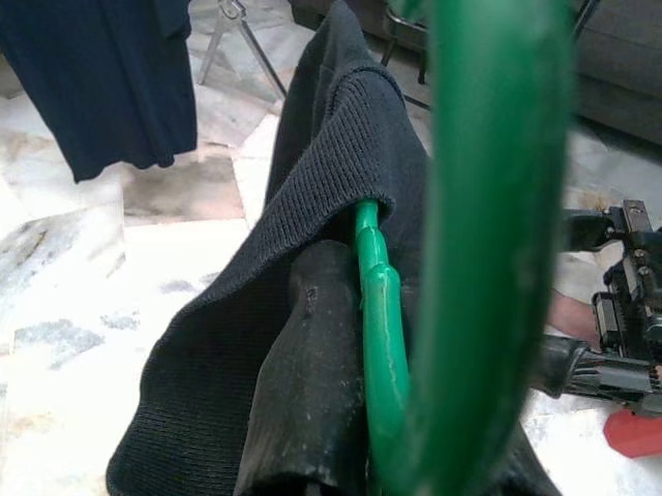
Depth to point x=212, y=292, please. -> Approx. 105 mm.
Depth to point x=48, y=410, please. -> Approx. 800 mm.
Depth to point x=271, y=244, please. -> Approx. 100 mm.
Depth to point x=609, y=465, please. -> Approx. 792 mm.
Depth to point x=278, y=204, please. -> Approx. 106 mm.
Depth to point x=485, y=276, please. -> Approx. 75 mm.
